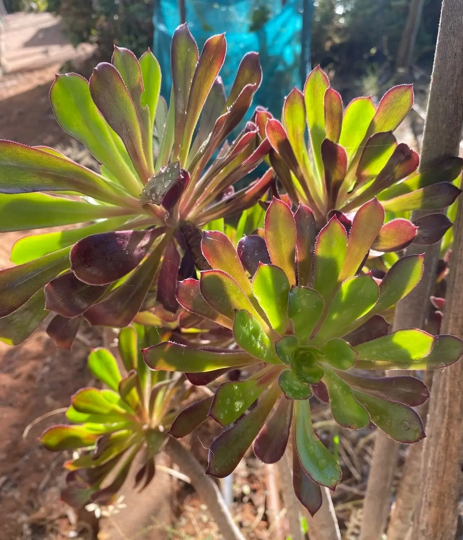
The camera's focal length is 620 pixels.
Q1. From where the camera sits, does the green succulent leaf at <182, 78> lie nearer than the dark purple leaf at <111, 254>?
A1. No.

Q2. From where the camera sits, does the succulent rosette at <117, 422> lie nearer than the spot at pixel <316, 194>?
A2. No.

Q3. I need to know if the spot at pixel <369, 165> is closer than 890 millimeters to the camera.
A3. Yes.

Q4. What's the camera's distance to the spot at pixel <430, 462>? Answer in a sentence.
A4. The spot at pixel <430, 462> sits 41.7 centimeters from the camera.

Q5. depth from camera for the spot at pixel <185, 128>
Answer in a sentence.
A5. Measured from the camera, the spot at pixel <185, 128> is 39.9 centimeters away.

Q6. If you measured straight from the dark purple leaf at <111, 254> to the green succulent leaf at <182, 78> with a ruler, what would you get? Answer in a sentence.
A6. The distance from the dark purple leaf at <111, 254> to the green succulent leaf at <182, 78> is 13.2 centimeters.

